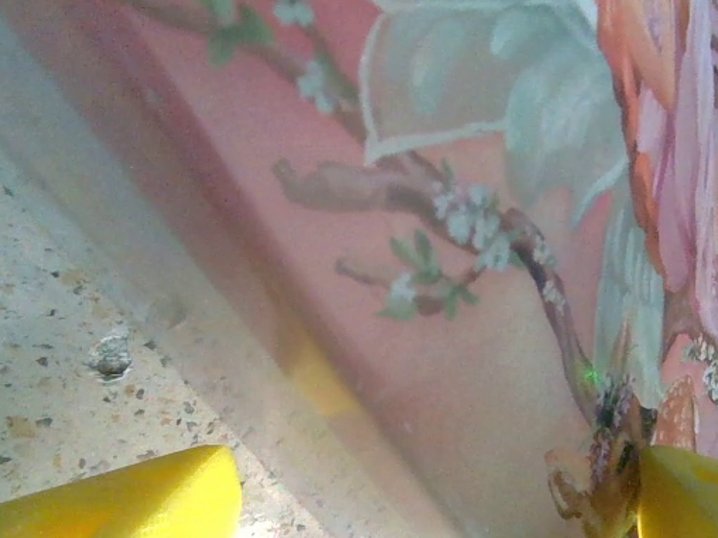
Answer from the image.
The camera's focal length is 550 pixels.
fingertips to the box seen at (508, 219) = 52 mm
